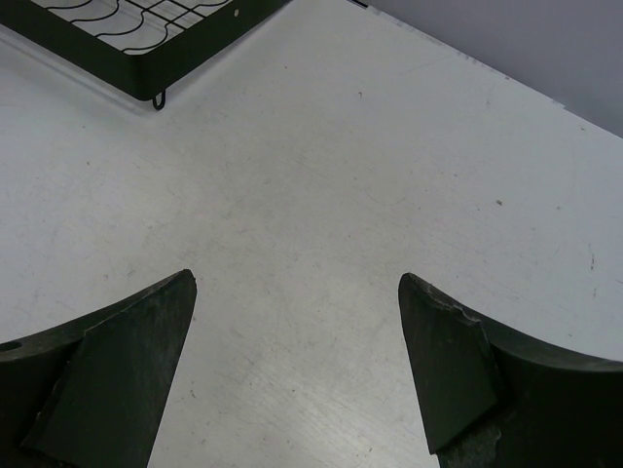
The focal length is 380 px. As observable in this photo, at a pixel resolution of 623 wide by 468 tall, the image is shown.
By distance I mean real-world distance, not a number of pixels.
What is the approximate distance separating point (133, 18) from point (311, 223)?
0.33 m

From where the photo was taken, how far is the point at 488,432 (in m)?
0.07

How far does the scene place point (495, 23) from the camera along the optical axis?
1.709 feet

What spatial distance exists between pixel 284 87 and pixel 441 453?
0.43 meters

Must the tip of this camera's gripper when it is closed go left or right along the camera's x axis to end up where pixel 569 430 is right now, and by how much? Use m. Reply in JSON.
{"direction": "right", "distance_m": 0.045}

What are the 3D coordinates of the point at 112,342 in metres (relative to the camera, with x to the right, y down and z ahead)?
(-0.047, 0.024, 0.089)

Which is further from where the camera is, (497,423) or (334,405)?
(334,405)

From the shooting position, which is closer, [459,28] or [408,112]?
[408,112]

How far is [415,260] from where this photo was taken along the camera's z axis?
0.36m

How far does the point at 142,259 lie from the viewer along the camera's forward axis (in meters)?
0.32

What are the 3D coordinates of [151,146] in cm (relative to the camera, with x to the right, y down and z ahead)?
(-16.1, -9.3, 38.0)

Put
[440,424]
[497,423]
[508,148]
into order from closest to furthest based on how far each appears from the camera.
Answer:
1. [497,423]
2. [440,424]
3. [508,148]

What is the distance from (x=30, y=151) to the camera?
35.7 cm

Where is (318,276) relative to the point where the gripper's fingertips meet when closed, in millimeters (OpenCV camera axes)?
(12, 16, 192)

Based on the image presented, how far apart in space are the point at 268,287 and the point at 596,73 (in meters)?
0.52

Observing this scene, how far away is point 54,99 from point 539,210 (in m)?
0.53

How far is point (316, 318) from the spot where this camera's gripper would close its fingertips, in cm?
18.0

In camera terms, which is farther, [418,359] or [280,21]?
[280,21]

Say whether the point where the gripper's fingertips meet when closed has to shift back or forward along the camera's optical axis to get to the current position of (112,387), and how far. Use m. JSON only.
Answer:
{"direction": "back", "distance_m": 0.060}

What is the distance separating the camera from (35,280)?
0.30 metres

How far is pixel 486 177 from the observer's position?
43.2cm

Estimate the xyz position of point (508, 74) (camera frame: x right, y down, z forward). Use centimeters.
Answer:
(29.1, -24.4, 55.9)

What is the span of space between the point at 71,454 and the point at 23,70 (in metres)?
0.47

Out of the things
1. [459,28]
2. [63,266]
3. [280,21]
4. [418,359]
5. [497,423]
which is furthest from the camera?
[459,28]

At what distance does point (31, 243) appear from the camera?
314 millimetres

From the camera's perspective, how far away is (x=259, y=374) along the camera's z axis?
0.962 ft

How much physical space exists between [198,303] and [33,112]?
267mm
